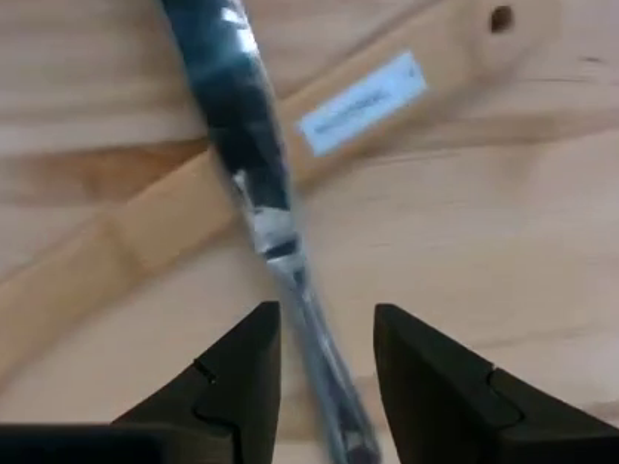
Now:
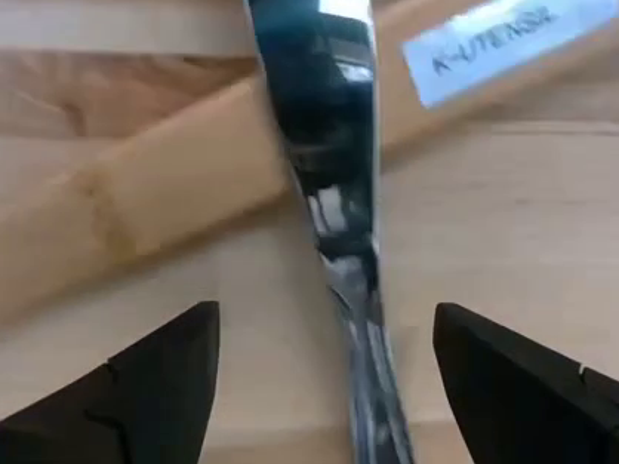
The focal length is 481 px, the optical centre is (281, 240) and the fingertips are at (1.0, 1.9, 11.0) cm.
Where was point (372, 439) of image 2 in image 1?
[329, 398]
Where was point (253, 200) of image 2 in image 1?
[214, 228]
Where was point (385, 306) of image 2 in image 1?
[316, 289]
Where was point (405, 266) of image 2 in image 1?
[325, 259]
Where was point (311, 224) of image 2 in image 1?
[257, 240]
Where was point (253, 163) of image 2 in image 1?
[212, 205]
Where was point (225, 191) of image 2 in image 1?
[197, 225]
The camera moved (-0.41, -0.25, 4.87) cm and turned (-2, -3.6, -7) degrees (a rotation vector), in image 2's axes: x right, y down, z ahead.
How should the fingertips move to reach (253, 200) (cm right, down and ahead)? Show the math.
Same point in image 1: (214, 228)
Lens distortion: small
With the camera's turn undone = (214, 228) rotated by (2, 3.6, 7) degrees = (247, 205)
Parallax in x = 247 − 253 = -6 px, too small to triangulate
Estimated depth ≈ 9.5 cm
Right of the camera = (x − centre x) × depth ÷ focal length = (253 − 281) × 9.5 ÷ 481 = -0.6 cm
Down from the camera = (y − centre y) × depth ÷ focal length = (200 − 240) × 9.5 ÷ 481 = -0.8 cm
From the fingertips = (right, down, depth) − fingertips = (-0.6, -0.8, 9.5) − (1.0, 1.9, 11.0) = (-1.6, -2.7, -1.5) cm
If I closed now, would that point be between the fingertips? no
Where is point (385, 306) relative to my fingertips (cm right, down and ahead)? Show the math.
Same point in image 1: (316, 289)
Lens distortion: small
With the camera's turn undone = (316, 289) rotated by (2, 3.6, 7) degrees = (341, 278)
Parallax in x = 341 − 385 = -44 px
Pixels from centre = 341 − 281 = 60 px
Depth = (focal length × move right − pixels from centre × move ahead) ÷ parallax = (481 × (-0.41) − 60 × 4.87) ÷ (-44) = (-197.21 − 292.2) ÷ (-44) = -489.41 ÷ (-44) = 11.1 cm
Right of the camera = (x − centre x) × depth ÷ focal length = (385 − 281) × 11.1 ÷ 481 = 2.4 cm
Down from the camera = (y − centre y) × depth ÷ focal length = (306 − 240) × 11.1 ÷ 481 = 1.5 cm
From the fingertips = (right, down, depth) − fingertips = (2.4, 1.5, 11.1) − (1.0, 1.9, 11.0) = (1.4, -0.4, 0.1) cm
If I closed now, would that point be between the fingertips? yes
